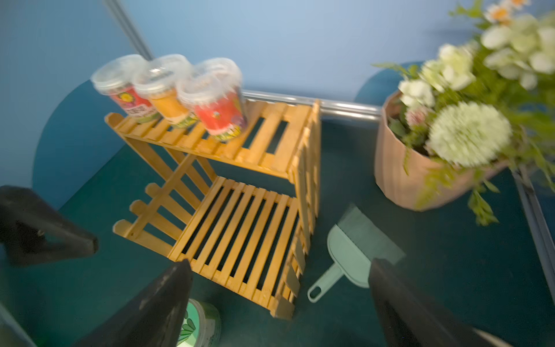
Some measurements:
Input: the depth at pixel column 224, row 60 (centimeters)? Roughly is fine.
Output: about 22 centimeters
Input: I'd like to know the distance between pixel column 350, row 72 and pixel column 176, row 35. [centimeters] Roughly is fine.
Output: about 57 centimeters
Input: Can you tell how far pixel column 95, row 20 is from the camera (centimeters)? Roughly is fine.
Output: about 61 centimeters
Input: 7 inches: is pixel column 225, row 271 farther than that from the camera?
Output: yes
